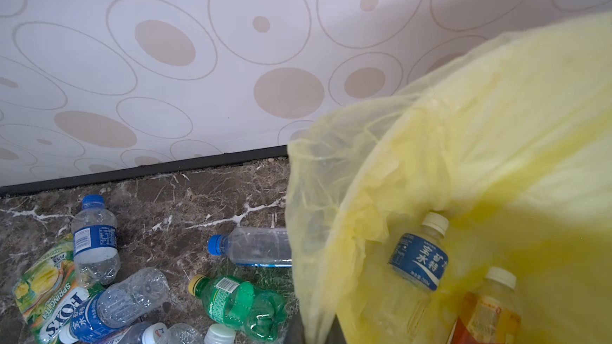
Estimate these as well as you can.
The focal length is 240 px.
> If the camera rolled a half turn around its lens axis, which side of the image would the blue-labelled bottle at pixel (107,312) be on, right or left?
Right
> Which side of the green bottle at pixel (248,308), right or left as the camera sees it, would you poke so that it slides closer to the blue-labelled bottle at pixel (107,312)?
Right
